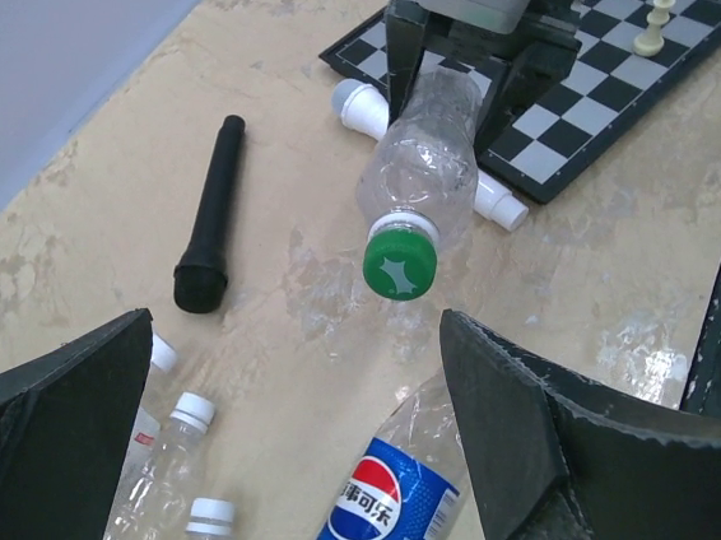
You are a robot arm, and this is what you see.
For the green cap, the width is 1.2 inches.
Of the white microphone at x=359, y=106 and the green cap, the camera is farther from the white microphone.
